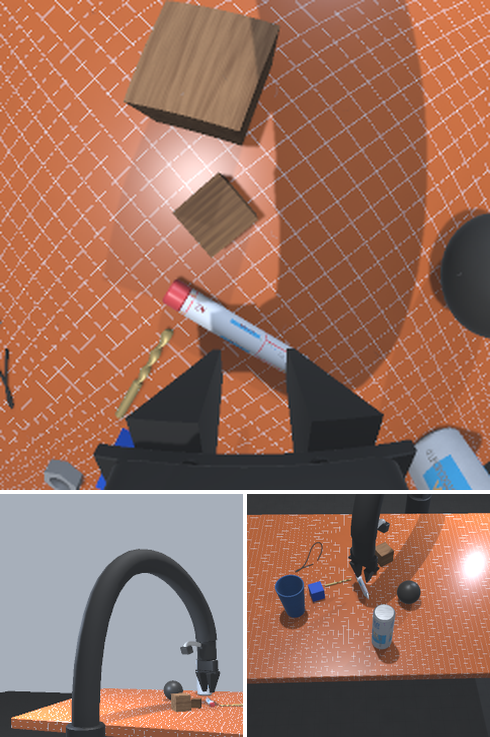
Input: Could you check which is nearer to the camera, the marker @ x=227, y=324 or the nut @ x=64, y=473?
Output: The nearer one is the marker.
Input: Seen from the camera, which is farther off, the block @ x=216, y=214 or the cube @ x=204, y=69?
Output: The block is more distant.
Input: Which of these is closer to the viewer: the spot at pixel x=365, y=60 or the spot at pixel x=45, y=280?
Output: The spot at pixel x=365, y=60, I think.
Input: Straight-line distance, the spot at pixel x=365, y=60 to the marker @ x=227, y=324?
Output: Somewhere around 0.158m.
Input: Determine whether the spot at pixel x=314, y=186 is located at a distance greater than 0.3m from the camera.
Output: no
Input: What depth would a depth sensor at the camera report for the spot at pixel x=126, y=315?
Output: The spot at pixel x=126, y=315 sits about 0.172m away.
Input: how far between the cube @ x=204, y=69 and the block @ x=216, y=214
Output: Roughly 0.060m in a straight line.
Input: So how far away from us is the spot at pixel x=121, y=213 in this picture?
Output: I'd say 0.161m.
